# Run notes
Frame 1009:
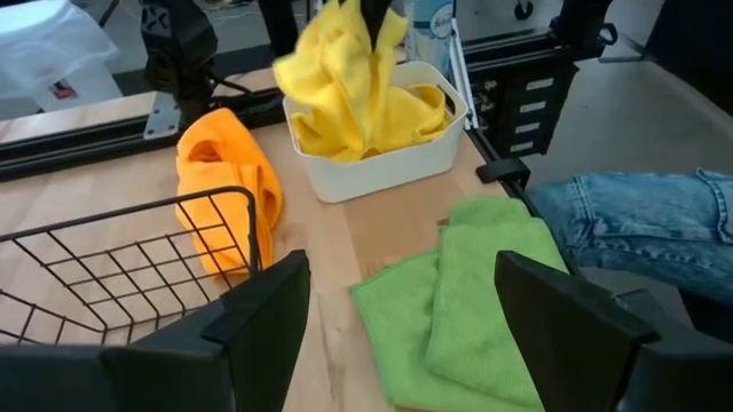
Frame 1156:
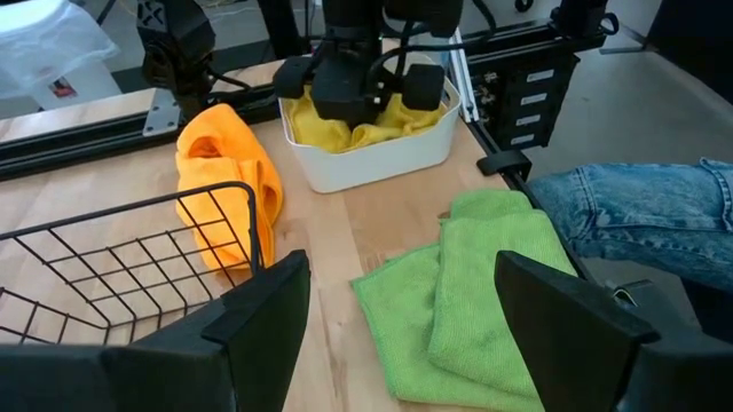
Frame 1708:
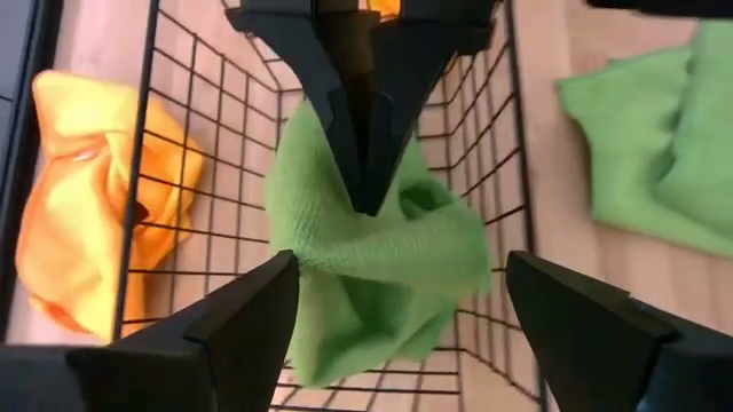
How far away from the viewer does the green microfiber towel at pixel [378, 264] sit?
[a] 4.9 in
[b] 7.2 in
[a] 4.9 in
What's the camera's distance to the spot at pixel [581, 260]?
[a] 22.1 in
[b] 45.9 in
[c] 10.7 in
[c] 10.7 in
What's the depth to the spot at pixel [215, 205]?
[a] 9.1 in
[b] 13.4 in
[b] 13.4 in
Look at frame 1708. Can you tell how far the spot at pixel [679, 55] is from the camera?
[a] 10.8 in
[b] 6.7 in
[a] 10.8 in
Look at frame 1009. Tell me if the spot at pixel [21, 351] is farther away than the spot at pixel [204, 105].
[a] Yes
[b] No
[b] No
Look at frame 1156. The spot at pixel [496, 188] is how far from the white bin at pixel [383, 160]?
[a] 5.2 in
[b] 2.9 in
[a] 5.2 in
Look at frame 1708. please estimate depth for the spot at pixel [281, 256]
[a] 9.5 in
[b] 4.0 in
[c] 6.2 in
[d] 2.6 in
[b] 4.0 in
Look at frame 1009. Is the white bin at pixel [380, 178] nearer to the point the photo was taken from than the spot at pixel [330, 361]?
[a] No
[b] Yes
[a] No
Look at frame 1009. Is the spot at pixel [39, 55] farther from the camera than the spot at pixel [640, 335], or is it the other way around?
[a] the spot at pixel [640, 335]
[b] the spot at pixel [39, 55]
[b] the spot at pixel [39, 55]
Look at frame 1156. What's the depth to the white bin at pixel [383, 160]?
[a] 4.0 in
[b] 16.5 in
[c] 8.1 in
[b] 16.5 in
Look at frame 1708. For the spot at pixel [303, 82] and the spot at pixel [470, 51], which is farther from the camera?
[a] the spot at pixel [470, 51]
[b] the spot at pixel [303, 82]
[b] the spot at pixel [303, 82]
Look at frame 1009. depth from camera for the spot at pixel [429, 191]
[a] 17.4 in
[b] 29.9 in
[a] 17.4 in
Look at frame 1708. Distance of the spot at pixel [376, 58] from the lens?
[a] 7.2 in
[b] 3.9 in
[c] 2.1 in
[b] 3.9 in
